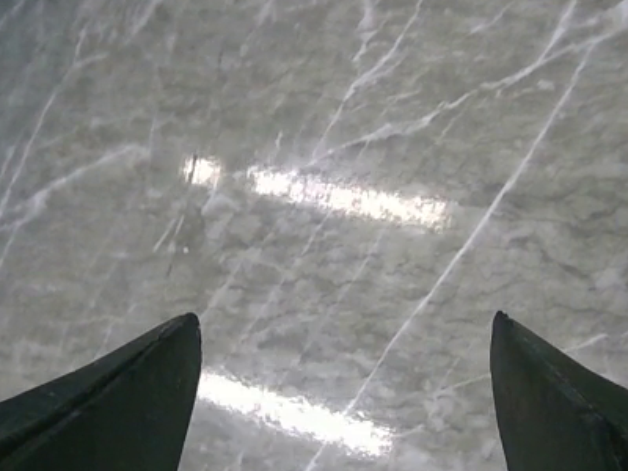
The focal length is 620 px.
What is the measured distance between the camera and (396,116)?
349 mm

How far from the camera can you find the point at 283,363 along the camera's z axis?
0.360 metres

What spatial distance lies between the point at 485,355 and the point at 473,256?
53 millimetres

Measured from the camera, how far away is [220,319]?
0.377 metres

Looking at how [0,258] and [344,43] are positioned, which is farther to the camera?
[0,258]

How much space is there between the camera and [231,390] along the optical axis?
0.370 meters

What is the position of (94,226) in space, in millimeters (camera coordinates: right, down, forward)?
(-143, -5, 417)

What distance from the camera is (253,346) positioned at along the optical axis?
1.205 ft

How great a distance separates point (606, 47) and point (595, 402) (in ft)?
0.914

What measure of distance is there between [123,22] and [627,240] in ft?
1.123

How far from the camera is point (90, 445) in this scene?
0.309 ft

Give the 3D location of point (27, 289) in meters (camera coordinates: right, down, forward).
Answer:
(-0.193, 0.037, 0.432)

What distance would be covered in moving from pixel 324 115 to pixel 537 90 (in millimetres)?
121

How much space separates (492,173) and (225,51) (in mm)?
184

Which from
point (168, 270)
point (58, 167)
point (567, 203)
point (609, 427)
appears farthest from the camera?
point (58, 167)

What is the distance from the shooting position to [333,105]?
364 mm

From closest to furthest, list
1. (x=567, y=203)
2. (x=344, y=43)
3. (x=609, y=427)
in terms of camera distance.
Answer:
(x=609, y=427)
(x=567, y=203)
(x=344, y=43)

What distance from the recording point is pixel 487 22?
1.102 ft

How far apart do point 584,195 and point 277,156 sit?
0.176 m

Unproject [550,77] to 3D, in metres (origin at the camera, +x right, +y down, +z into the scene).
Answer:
(0.126, -0.084, 0.321)

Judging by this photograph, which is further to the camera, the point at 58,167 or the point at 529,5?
the point at 58,167

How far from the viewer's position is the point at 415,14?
0.351 metres

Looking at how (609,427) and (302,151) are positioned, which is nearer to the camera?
(609,427)
